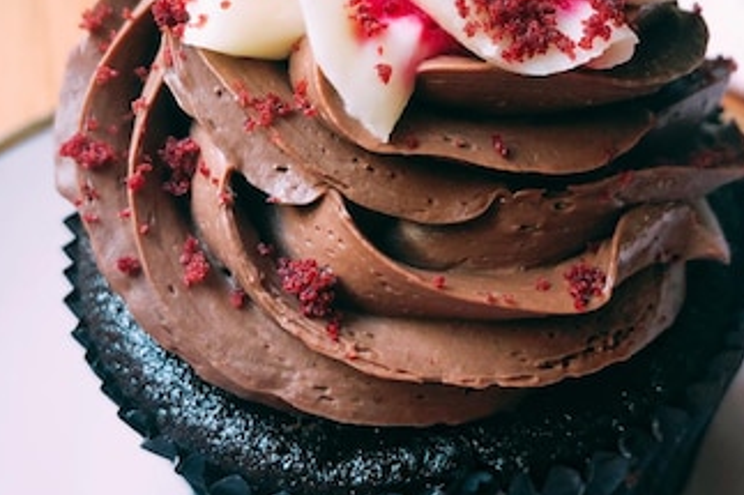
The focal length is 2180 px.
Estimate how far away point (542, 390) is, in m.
0.21
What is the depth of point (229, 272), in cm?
20.9
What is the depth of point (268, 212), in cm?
20.9
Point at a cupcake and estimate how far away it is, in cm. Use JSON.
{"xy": [408, 157], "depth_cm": 20.3}
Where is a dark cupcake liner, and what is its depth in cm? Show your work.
Pixel: (448, 486)
Endpoints: (192, 486), (703, 431)
Size in the image = √((703 - 192)² + (486 - 431)²) = 514 px
True size ≈ 4.9 cm
Depth = focal length · true size / size in the image = 2180 · 4.9 / 514 = 20.8 cm
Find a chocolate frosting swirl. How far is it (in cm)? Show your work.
Pixel: (397, 217)
Endpoints: (65, 189), (722, 238)
Size in the image = √((722 - 65)² + (238 - 189)²) = 659 px
True size ≈ 6.2 cm
Depth = focal length · true size / size in the image = 2180 · 6.2 / 659 = 20.5 cm
